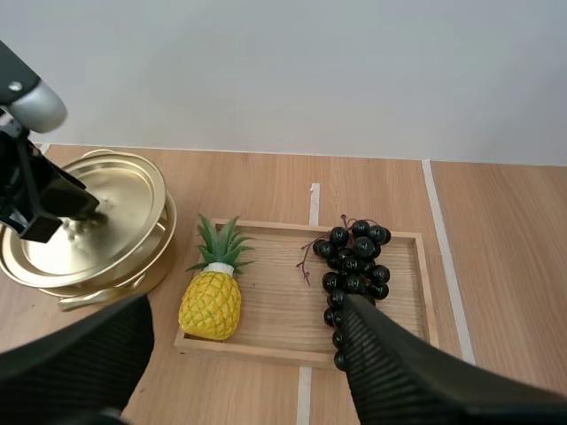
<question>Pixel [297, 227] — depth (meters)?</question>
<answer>0.425 meters</answer>
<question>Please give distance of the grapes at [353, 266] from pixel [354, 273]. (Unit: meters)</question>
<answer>0.006 meters</answer>
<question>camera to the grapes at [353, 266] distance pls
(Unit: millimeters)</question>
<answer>354 millimeters</answer>
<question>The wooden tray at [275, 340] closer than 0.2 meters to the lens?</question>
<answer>no</answer>
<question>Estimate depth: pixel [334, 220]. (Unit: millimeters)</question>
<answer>459 millimeters</answer>
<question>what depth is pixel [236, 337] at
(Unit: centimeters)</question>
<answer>36.1 centimeters</answer>
